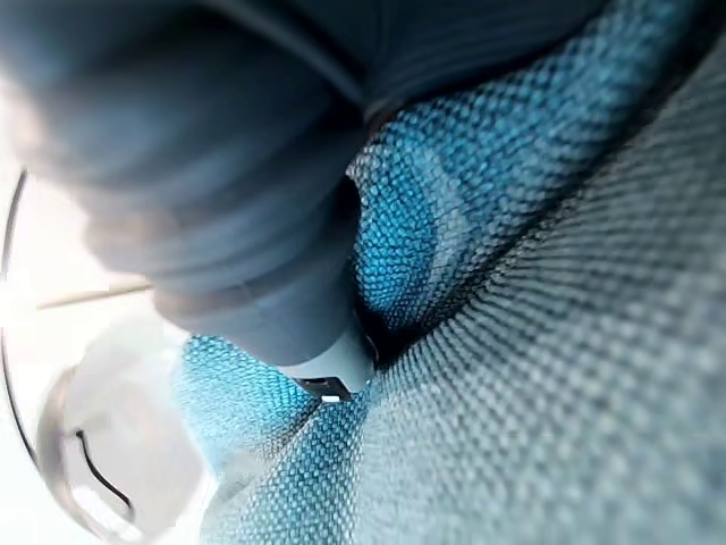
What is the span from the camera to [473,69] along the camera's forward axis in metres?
0.064

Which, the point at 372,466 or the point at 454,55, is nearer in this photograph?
the point at 454,55

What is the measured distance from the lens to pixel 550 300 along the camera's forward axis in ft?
0.203

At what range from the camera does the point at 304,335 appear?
0.261ft

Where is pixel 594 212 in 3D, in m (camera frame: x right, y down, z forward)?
(0.043, -0.013, 0.062)

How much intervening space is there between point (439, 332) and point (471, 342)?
0.034 ft

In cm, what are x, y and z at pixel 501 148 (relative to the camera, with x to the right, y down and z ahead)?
(2.9, -2.8, 6.9)

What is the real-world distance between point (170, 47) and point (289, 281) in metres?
0.039

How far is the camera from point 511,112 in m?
0.066

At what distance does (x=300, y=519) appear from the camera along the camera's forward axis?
0.302ft

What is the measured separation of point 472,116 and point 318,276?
0.145ft

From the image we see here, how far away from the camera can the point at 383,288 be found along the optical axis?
8.7cm

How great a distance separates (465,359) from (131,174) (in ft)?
0.219

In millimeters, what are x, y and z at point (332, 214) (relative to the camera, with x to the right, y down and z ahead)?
(-4, -14, 66)

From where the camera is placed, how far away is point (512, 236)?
76 millimetres

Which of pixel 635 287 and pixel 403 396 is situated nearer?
pixel 635 287

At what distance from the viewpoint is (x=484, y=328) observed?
7.2 centimetres

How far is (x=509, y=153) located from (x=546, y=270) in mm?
24

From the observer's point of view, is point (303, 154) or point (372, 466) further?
point (372, 466)

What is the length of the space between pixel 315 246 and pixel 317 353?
0.032m

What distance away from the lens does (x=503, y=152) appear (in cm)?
6.9
